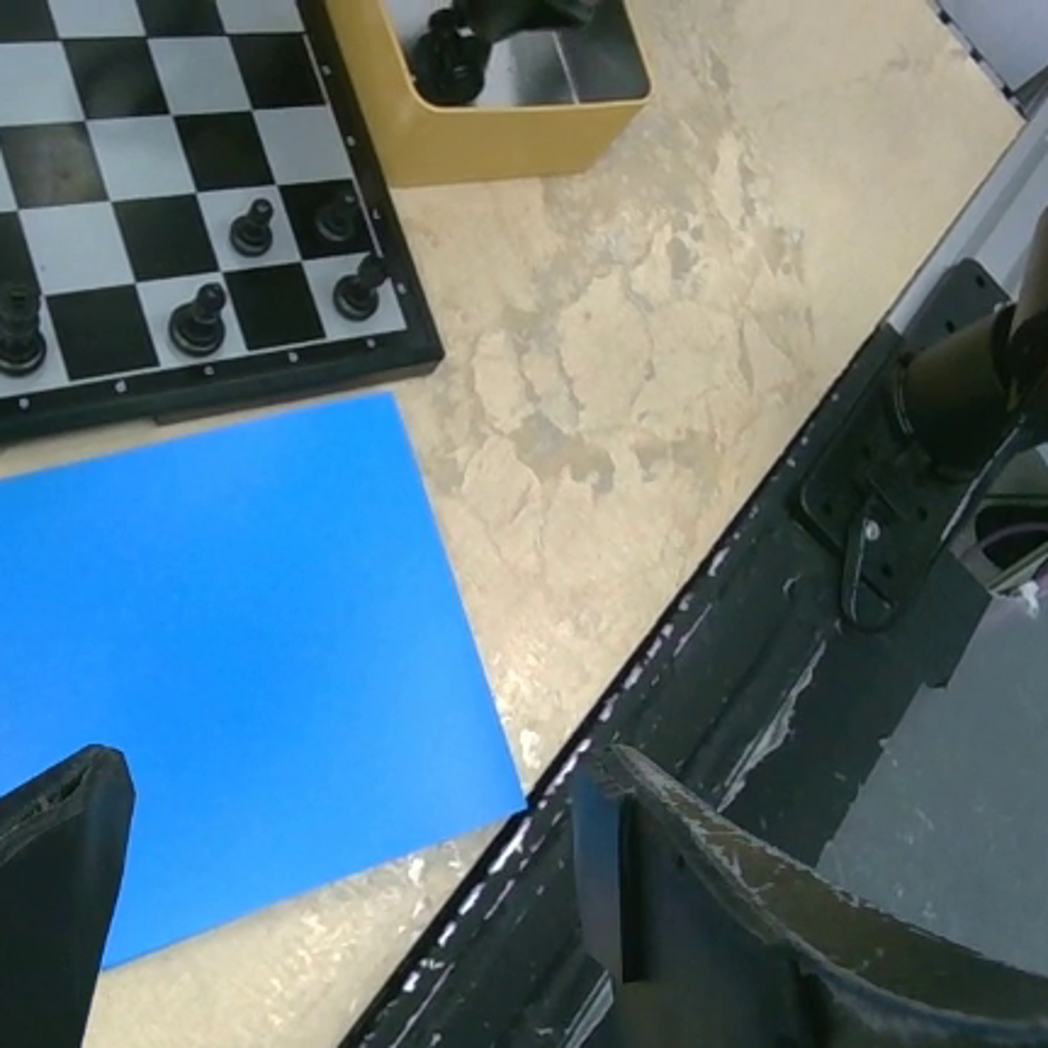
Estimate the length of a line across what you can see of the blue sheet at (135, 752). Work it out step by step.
Actual span ~ 15.7 cm
Opposite edges: (67, 468), (180, 936)
Apparent span = sqrt((180 - 67)**2 + (936 - 468)**2) = 481 px
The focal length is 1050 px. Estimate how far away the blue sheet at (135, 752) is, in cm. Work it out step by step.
Depth = focal length * actual span / apparent span = 1050 * 15.7 / 481 = 34.3 cm
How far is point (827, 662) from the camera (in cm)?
45.0
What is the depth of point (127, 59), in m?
0.378
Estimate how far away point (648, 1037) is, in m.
0.119
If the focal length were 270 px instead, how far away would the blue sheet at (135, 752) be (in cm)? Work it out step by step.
Depth = focal length * actual span / apparent span = 270 * 15.7 / 481 = 8.8 cm
